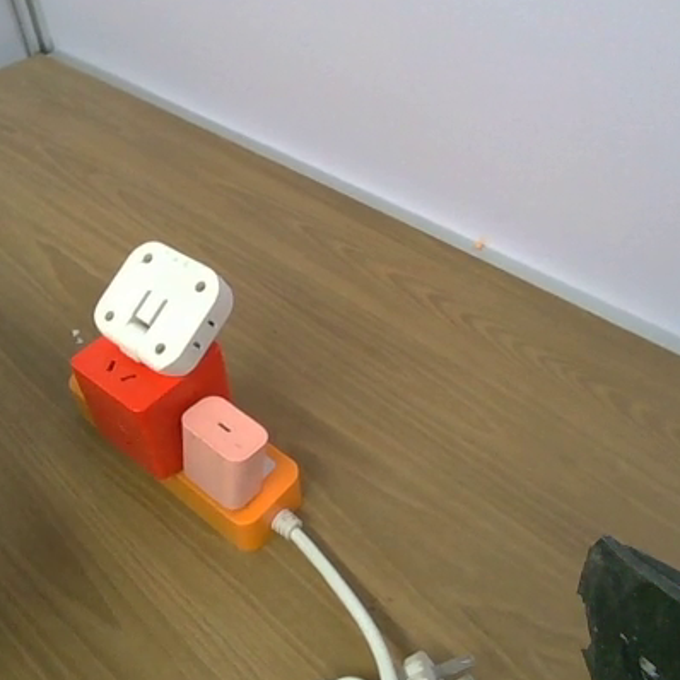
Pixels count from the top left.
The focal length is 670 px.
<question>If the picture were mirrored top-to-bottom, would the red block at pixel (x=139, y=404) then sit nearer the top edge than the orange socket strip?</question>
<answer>no</answer>
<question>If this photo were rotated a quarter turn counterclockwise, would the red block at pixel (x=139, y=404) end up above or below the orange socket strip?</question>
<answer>below</answer>
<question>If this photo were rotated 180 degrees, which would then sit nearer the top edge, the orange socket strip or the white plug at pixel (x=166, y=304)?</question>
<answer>the orange socket strip</answer>
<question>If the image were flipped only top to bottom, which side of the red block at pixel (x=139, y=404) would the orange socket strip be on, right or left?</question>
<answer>right</answer>
